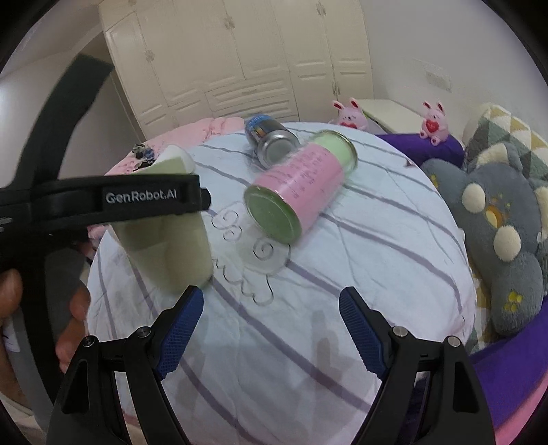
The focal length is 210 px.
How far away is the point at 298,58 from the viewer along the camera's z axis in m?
1.346

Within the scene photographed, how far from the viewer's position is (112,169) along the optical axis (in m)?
1.000

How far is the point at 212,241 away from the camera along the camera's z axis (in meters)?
0.230

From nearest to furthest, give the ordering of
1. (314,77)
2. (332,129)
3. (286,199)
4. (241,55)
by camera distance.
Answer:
(286,199) < (332,129) < (241,55) < (314,77)

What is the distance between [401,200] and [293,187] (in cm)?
13.8

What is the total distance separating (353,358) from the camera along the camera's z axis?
119mm

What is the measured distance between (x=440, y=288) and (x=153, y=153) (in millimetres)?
1392

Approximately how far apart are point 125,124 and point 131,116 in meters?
0.198

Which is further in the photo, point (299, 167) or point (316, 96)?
point (316, 96)

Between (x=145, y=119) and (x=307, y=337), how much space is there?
7.769 feet

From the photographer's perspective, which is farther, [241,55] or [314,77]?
[314,77]

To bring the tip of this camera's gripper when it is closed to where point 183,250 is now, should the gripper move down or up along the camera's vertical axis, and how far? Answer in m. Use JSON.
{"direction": "up", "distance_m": 0.024}

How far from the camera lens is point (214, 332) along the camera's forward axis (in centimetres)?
15.5

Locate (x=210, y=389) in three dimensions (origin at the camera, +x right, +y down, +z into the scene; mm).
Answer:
(-44, 113, 120)

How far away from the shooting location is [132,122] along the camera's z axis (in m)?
2.681

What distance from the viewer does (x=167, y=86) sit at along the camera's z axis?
144.5 cm

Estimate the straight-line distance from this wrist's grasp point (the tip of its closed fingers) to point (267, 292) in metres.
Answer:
0.045

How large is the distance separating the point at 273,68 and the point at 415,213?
1.889 metres

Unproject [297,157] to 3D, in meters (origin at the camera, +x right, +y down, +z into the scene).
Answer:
(0.025, -0.072, 0.188)

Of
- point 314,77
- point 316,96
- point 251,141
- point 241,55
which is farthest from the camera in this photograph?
point 316,96

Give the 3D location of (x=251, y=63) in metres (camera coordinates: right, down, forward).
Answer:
(-0.165, -1.482, 1.384)

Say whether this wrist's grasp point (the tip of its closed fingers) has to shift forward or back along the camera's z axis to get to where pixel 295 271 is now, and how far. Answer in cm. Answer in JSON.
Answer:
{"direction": "forward", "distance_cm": 5.2}

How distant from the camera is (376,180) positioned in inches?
9.46

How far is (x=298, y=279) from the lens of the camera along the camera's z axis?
17.5cm

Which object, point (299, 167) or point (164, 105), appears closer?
point (299, 167)

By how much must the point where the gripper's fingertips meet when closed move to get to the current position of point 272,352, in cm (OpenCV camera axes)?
(0.0, 4.8, 0.6)

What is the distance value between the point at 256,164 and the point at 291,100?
1.746 meters
